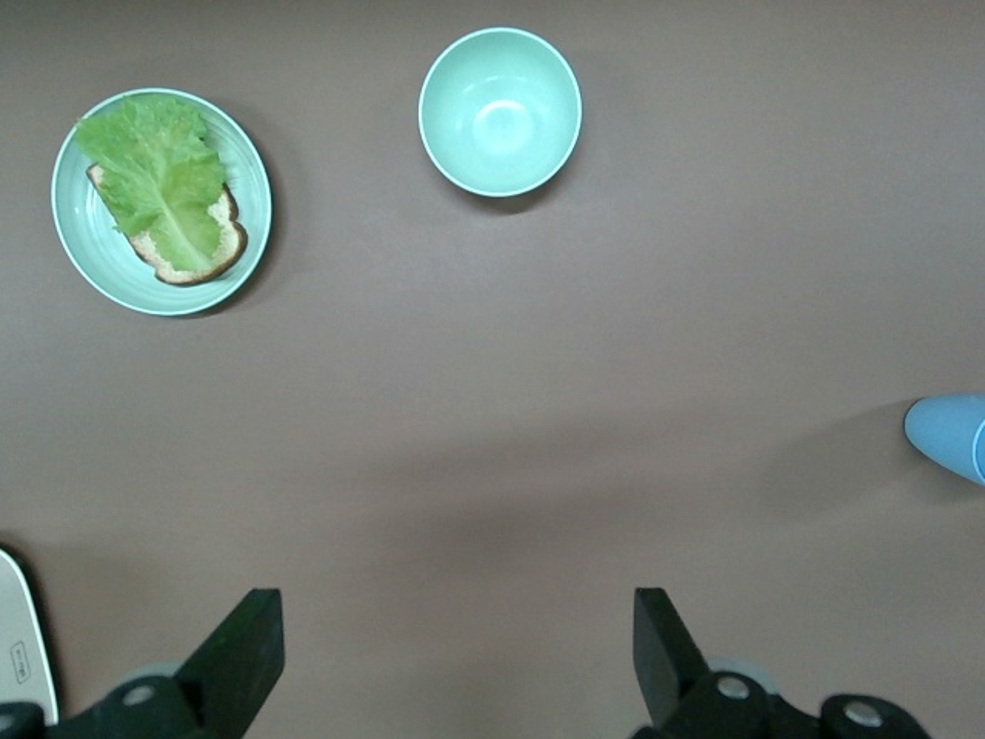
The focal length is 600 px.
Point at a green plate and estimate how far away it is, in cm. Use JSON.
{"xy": [97, 247], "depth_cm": 54.4}
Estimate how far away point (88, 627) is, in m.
0.601
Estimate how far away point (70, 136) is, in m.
0.516
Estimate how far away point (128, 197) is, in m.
0.523
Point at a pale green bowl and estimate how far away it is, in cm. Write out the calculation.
Location: (500, 99)
Edge pixels: (419, 112), (580, 112)
Size in the image = 580 - 419 = 161 px
Actual size ~ 13.4 cm
Distance = focal length * actual size / size in the image = 600 * 13.4 / 161 = 49.9 cm
